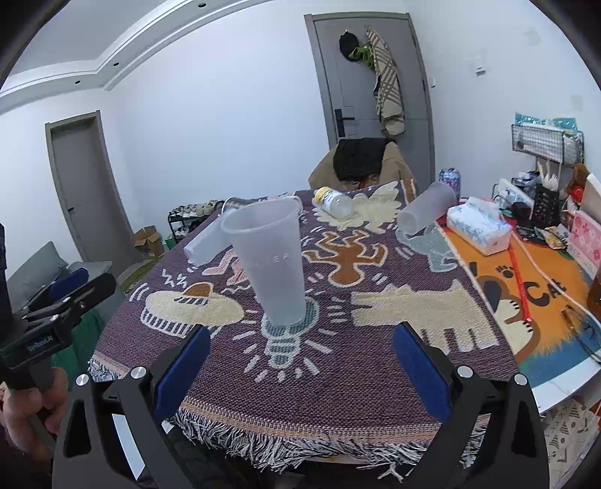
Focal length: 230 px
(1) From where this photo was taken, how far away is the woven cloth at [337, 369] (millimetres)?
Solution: The camera is 230 mm from the woven cloth at [337, 369].
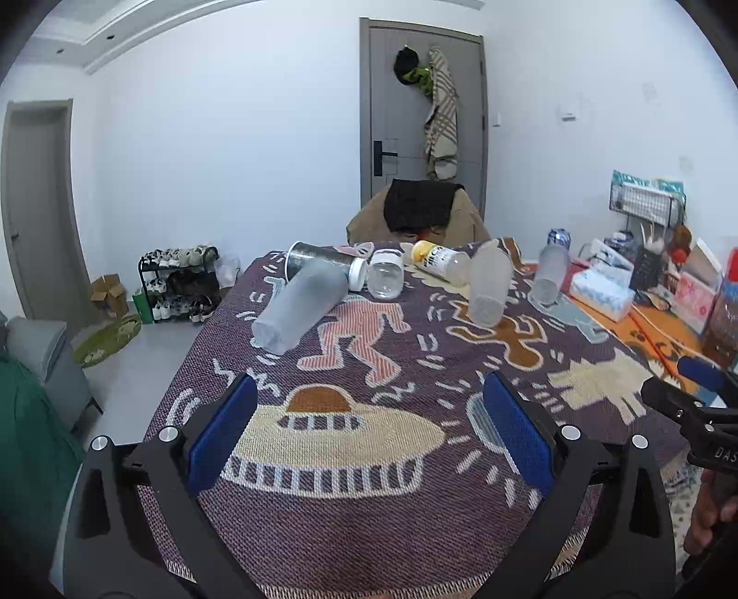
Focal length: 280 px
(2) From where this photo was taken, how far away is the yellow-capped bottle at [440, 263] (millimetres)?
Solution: The camera is 546 mm from the yellow-capped bottle at [440, 263].
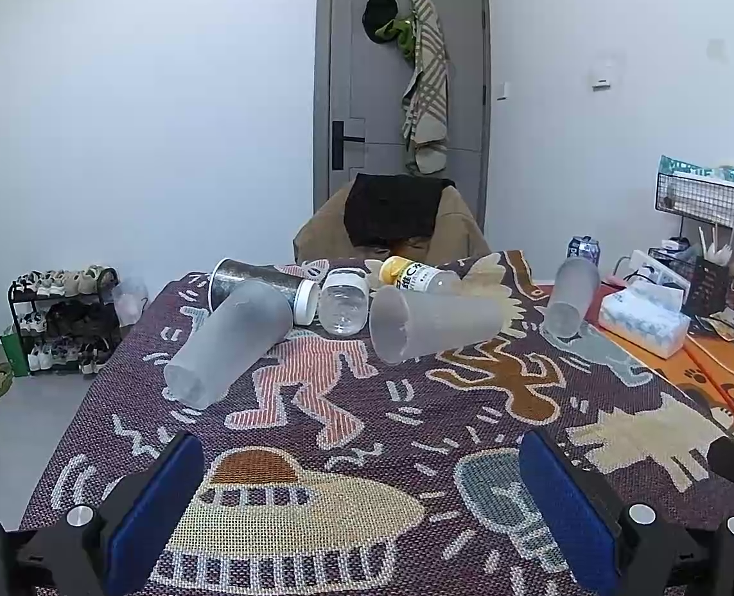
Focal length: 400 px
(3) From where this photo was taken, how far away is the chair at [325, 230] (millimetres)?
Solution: The camera is 1217 mm from the chair at [325, 230].
